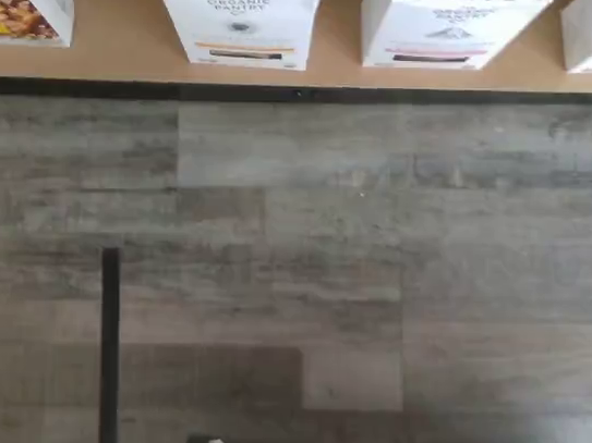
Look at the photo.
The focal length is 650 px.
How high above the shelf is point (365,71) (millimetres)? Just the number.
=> 0
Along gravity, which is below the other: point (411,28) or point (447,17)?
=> point (411,28)
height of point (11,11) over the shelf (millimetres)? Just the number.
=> 96
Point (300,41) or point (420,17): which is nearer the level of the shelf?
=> point (300,41)
